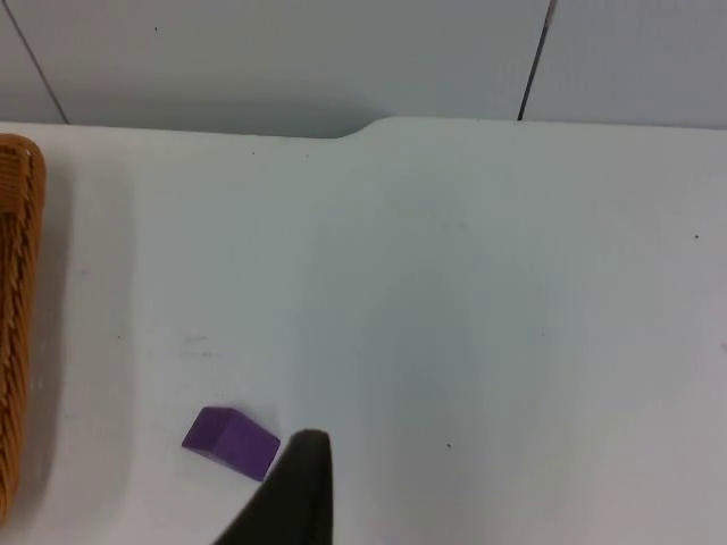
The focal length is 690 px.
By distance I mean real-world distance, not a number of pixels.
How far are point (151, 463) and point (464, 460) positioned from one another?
19.9cm

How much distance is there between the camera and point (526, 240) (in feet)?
1.72

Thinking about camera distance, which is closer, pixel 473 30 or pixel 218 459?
pixel 218 459

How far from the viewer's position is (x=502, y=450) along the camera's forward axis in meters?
0.45

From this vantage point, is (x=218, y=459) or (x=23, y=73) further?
(x=23, y=73)

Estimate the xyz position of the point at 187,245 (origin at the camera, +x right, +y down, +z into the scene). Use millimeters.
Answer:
(-131, -35, 522)

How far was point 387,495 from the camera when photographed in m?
0.43

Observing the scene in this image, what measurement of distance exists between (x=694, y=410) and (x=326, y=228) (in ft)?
0.94

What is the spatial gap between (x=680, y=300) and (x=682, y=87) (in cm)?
17.1

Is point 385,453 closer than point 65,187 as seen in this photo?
Yes

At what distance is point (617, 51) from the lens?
0.51 meters

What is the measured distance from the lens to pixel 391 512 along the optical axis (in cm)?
42.8

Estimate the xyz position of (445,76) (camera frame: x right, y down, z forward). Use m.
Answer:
(0.065, -0.169, 0.544)

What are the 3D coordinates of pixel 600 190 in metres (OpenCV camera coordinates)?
(0.187, -0.081, 0.549)

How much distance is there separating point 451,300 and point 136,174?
26.9 cm

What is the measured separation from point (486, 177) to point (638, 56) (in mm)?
139

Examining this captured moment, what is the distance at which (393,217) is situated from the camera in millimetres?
535

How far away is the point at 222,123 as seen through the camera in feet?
1.98

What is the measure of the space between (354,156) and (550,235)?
16.8 cm

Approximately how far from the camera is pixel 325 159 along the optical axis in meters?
0.56

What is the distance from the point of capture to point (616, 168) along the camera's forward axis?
22.00 inches
